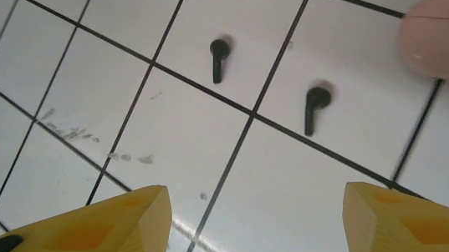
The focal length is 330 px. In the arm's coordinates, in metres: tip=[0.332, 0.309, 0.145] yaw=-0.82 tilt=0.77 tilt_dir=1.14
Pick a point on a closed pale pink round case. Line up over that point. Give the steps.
Closed pale pink round case: pixel (447, 33)
Going straight down, the gripper lands at: (326, 175)
Offset right in the image: about 0.077 m
Offset up in the image: about 0.078 m
Image right, in the arm's axes = (cos(yaw), sin(yaw)) = (cos(-0.82), sin(-0.82)) = (0.682, -0.731)
Image up, in the arm's axes = (-sin(yaw), cos(yaw)) = (0.731, 0.682)
Move = offset right * image right + offset up * image up = 0.077 * (0.682, -0.731) + 0.078 * (0.731, 0.682) = (0.110, -0.003) m
Goal = tip + move = (0.332, 0.309) + (0.110, -0.003) = (0.442, 0.306) m
Length of the move = sqrt(0.110^2 + (-0.003)^2) = 0.110 m
Lined up to begin with (within 0.02 m)? 0.110 >= 0.02, so no
